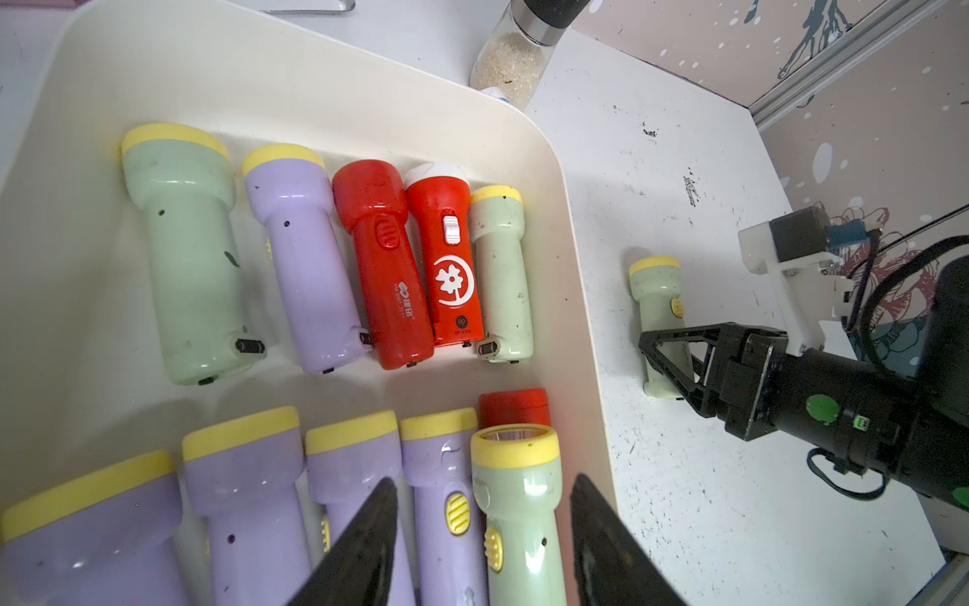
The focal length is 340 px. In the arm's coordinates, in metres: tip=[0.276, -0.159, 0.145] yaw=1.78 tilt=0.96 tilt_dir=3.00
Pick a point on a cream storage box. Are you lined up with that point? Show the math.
Cream storage box: pixel (561, 210)
Spot straight below the gripper: (401, 472)
Error right in the picture: about 0.087 m
Error up in the picture: about 0.152 m
Picture right, in the arm's axes = (cos(yaw), sin(yaw)) = (cos(1.78), sin(1.78)) = (-0.208, 0.978)
Picture up, in the arm's axes = (-sin(yaw), cos(yaw)) = (-0.978, -0.208)
Move = error right * picture right + error up * picture up = 0.087 * (-0.208, 0.978) + 0.152 * (-0.978, -0.208) = (-0.167, 0.053) m
New position = tip + move = (0.276, -0.159) + (-0.167, 0.053) = (0.109, -0.106) m
Distance to move = sqrt((-0.167)^2 + 0.053^2) = 0.175 m
Lined up (within 0.02 m)? 0.175 >= 0.02, so no
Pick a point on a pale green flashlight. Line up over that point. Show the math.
Pale green flashlight: pixel (519, 504)
Spot straight below the gripper: (401, 472)
Error right in the picture: about 0.044 m
Error up in the picture: about -0.011 m
Picture right, in the arm's axes = (cos(yaw), sin(yaw)) = (cos(1.78), sin(1.78)) = (-0.208, 0.978)
Picture up, in the arm's axes = (-sin(yaw), cos(yaw)) = (-0.978, -0.208)
Move = error right * picture right + error up * picture up = 0.044 * (-0.208, 0.978) + (-0.011) * (-0.978, -0.208) = (0.002, 0.045) m
New position = tip + move = (0.276, -0.159) + (0.002, 0.045) = (0.278, -0.114) m
Distance to move = sqrt(0.002^2 + 0.045^2) = 0.045 m
Lined up already (within 0.02 m)? 0.045 >= 0.02, so no
